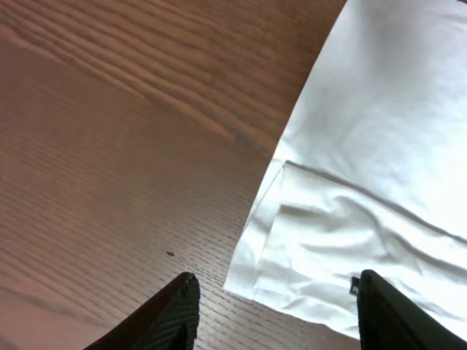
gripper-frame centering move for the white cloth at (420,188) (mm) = 118 to the right, 46 down
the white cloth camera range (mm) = 248
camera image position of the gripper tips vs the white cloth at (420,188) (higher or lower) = lower
